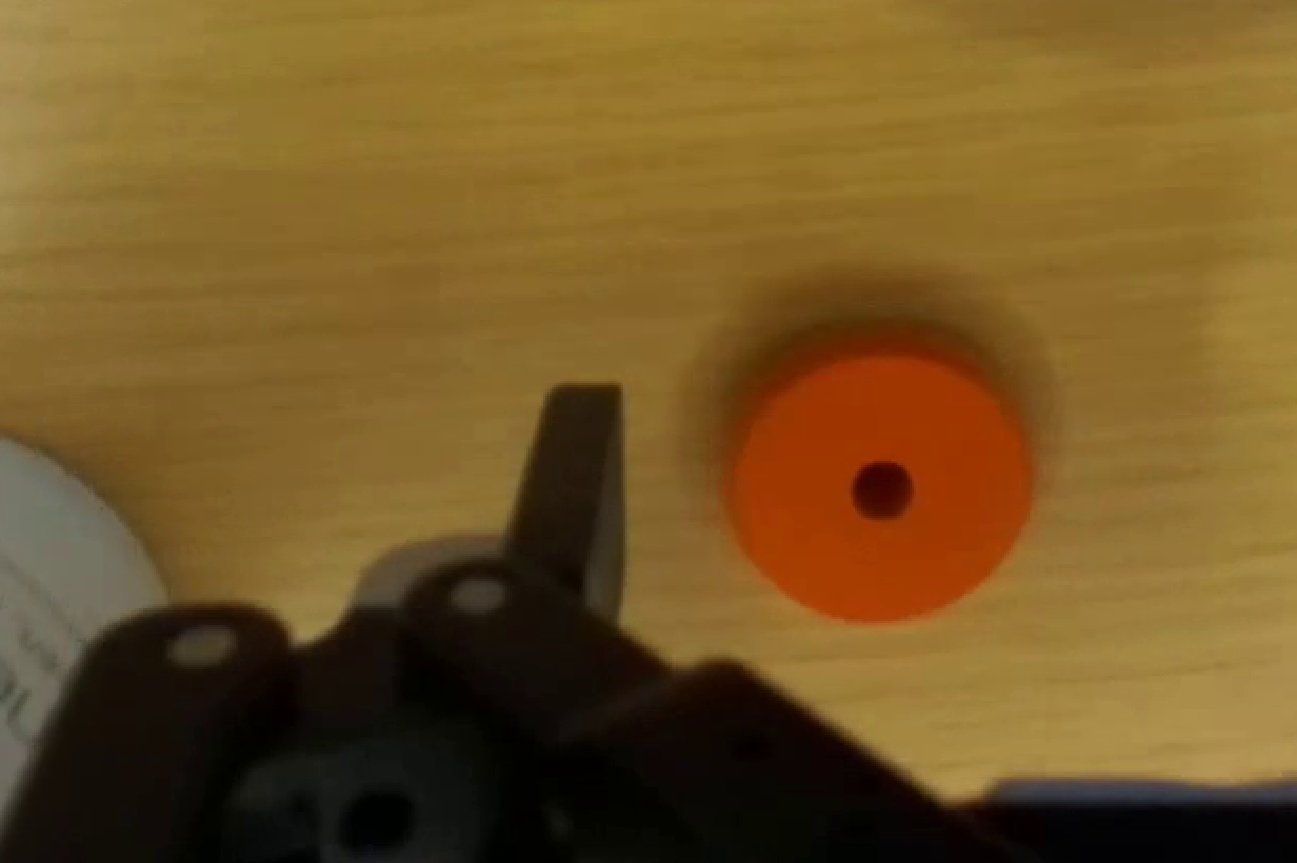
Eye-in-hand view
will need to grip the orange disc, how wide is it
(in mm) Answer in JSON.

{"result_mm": 38}

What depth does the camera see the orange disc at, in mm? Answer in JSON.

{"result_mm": 184}

